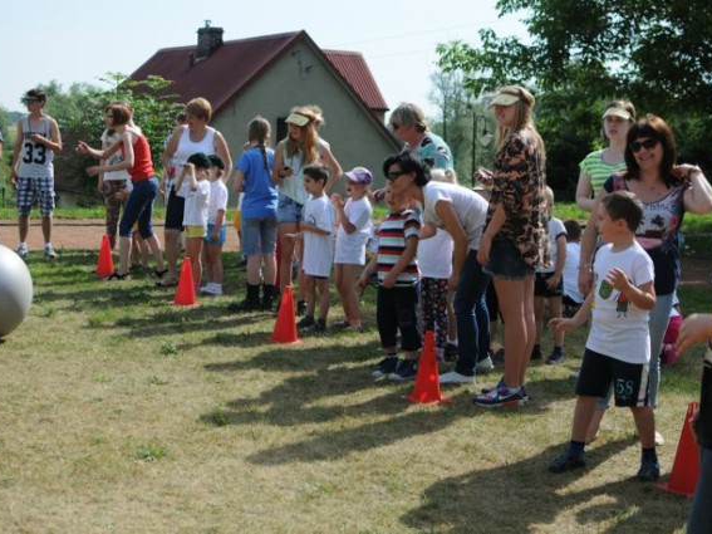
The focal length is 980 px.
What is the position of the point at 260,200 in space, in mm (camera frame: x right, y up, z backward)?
(-1043, 727, -10707)

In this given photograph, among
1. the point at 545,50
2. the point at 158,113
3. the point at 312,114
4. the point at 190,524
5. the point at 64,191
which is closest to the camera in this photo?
the point at 190,524

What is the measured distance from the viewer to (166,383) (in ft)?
25.3

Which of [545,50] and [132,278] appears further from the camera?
[545,50]

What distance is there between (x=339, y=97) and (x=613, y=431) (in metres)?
42.0

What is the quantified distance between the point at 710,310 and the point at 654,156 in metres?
6.91

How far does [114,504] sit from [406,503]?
154cm

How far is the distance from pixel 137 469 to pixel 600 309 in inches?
112

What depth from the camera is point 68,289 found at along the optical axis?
12106 millimetres

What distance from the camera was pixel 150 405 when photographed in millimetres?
7057

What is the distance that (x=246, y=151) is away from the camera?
11.1m

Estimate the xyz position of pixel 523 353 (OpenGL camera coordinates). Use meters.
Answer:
(1.21, -0.63, -7.10)

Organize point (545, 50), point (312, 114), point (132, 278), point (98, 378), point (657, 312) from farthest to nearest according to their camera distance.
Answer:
point (545, 50)
point (132, 278)
point (312, 114)
point (98, 378)
point (657, 312)

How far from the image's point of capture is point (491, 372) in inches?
332

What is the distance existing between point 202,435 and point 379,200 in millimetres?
3565

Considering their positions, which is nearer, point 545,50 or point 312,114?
point 312,114

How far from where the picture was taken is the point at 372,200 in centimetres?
971

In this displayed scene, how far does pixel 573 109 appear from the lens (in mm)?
20149

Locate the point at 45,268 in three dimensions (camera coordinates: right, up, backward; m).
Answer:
(-4.38, -0.02, -13.78)

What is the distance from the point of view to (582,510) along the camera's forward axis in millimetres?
5300

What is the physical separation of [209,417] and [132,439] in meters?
0.71

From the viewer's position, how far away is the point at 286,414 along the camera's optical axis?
22.9 ft

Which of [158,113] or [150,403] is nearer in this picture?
[150,403]
